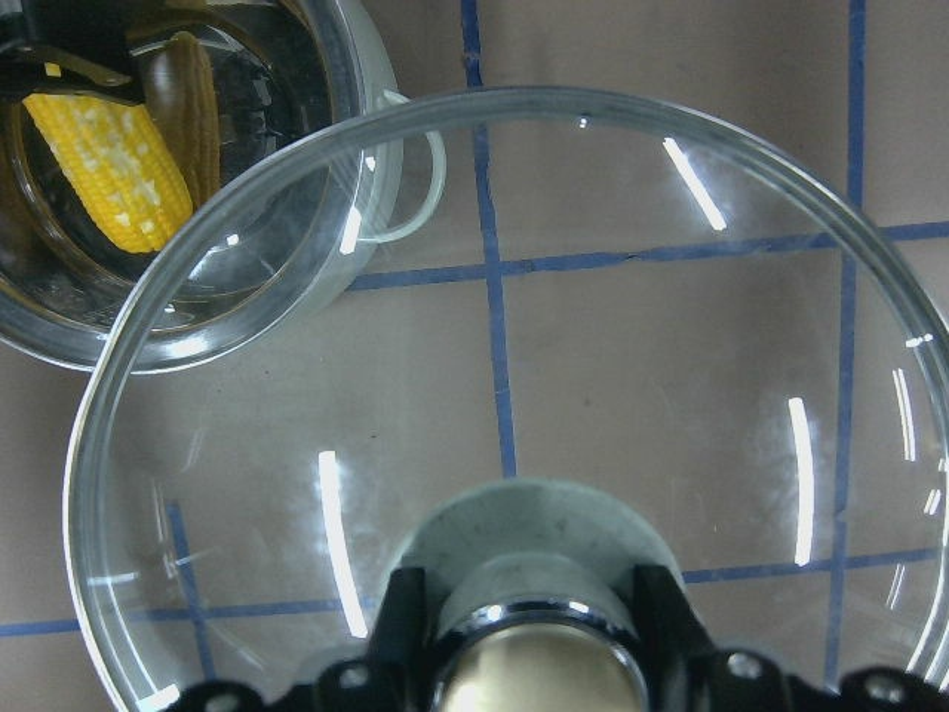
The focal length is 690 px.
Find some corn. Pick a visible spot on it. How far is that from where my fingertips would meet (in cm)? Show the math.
Where the fingertips would meet: at (529, 609), depth ~ 16.0 cm
Corn: at (107, 144), depth ~ 34.7 cm
Forward = object depth - fingertip depth = 34.7 - 16.0 = 18.7 cm
Right of the fingertips ~ -20.2 cm
Down from the fingertips ~ -16.5 cm
Distance = sqrt(forward**2 + right**2 + down**2) = sqrt(18.7**2 + (-20.2)**2 + (-16.5)**2) = 32.1 cm
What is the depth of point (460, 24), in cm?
41.9
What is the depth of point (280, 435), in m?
0.479
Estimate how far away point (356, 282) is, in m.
0.456
